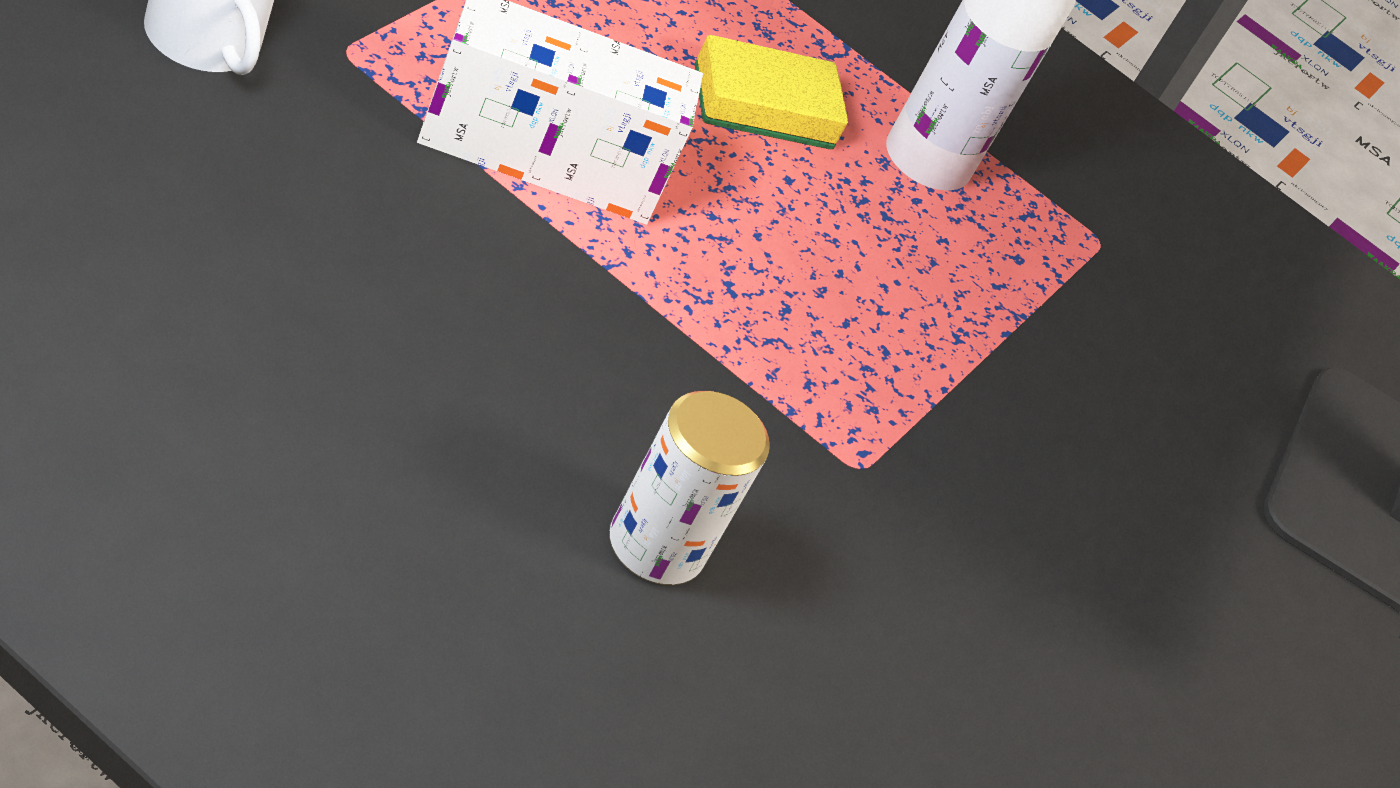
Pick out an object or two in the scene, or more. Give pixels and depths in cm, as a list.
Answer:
- sponge (770, 92): 175.4 cm
- can (688, 487): 135.8 cm

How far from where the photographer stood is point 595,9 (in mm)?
1800

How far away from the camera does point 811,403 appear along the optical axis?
158.7cm

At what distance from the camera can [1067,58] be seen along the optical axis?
1.994 meters

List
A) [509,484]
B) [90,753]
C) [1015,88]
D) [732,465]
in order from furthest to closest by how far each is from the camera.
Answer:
[1015,88] > [509,484] > [732,465] > [90,753]

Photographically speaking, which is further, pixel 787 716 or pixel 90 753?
pixel 787 716

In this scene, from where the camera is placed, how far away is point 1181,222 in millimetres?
1890

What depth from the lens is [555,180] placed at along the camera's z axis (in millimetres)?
1630

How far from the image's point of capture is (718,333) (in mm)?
1601

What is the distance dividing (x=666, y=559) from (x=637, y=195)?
1.103 feet

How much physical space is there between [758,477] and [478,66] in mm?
348

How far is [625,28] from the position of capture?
179.7 centimetres

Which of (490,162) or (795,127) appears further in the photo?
(795,127)

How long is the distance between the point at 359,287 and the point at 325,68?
218 millimetres

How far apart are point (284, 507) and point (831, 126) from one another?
606 millimetres

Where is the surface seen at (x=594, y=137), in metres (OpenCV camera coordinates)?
(-0.075, -0.183, 1.598)

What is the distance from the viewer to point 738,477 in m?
1.352

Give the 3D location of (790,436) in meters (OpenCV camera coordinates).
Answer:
(0.063, 0.030, 1.558)
